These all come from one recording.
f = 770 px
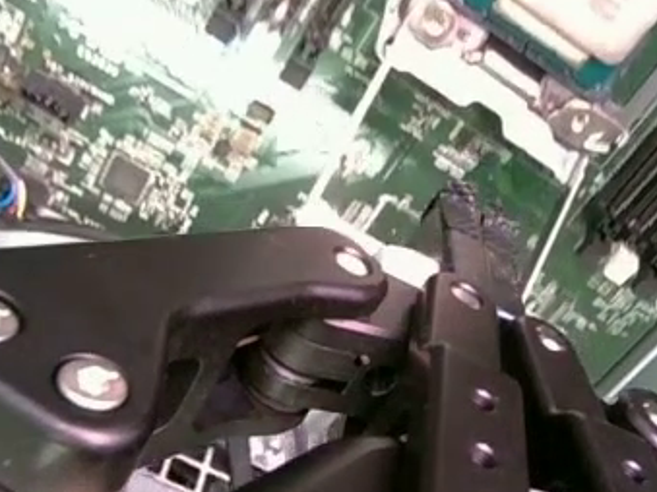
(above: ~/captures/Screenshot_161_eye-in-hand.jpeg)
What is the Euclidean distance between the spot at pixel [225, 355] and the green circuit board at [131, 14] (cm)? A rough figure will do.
Somewhere around 14 cm.

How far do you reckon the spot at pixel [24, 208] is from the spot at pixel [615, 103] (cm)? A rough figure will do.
I'd say 17 cm.

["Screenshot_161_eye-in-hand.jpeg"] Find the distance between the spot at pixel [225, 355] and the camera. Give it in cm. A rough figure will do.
The camera is 10 cm from the spot at pixel [225, 355].

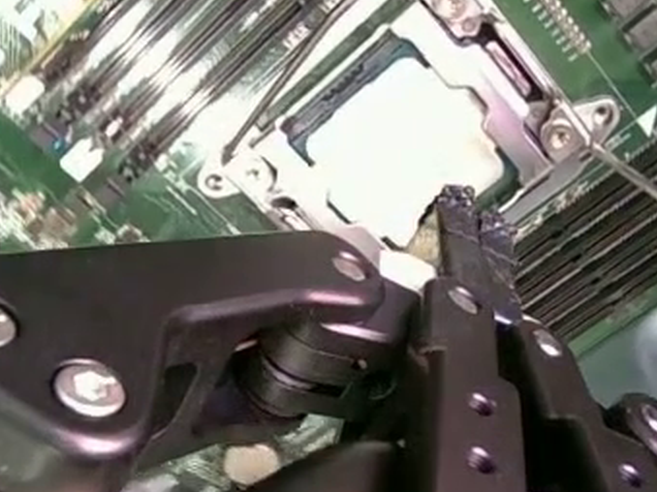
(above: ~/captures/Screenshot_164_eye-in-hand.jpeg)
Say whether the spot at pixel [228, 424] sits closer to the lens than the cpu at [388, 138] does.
yes

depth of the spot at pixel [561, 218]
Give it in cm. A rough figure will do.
I'd estimate 22 cm.

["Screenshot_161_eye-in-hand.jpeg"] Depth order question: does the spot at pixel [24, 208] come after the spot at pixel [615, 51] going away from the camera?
yes

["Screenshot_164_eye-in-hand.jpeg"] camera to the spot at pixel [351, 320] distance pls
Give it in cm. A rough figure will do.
Estimated at 11 cm.

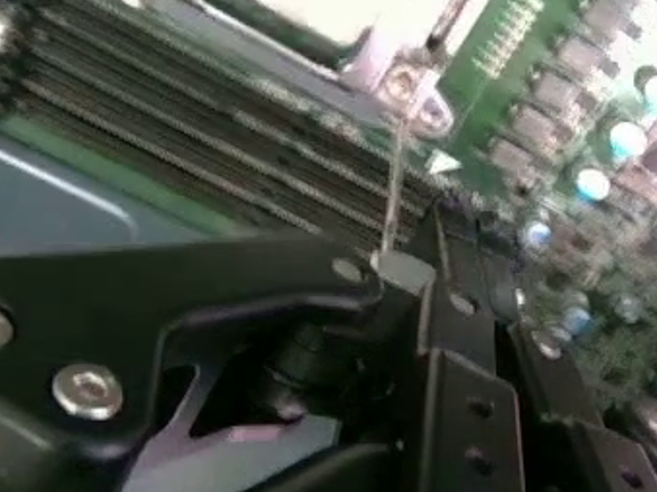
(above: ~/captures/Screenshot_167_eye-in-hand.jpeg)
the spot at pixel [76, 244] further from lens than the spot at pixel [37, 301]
yes

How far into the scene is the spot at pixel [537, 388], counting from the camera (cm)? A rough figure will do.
11 cm or so.

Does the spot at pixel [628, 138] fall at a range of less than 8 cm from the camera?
no

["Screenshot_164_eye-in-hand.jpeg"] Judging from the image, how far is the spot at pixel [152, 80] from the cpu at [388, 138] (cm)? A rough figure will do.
I'd say 6 cm.

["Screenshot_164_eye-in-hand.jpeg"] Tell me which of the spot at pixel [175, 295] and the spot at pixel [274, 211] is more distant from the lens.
The spot at pixel [274, 211] lies farther out.

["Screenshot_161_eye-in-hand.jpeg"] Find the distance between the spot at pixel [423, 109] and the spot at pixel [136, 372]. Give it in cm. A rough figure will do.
Roughly 15 cm in a straight line.

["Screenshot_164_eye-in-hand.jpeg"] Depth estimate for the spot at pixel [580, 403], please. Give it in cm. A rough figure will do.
11 cm.

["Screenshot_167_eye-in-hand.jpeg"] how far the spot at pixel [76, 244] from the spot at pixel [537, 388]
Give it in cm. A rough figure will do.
14 cm

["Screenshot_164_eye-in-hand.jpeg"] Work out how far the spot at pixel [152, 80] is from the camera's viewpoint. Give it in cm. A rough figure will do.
Depth: 21 cm.

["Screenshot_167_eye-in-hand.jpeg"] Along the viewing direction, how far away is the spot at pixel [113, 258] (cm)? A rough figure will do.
About 9 cm from the camera.

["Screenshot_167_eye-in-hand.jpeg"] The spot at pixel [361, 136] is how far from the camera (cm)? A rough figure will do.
It's 21 cm away.

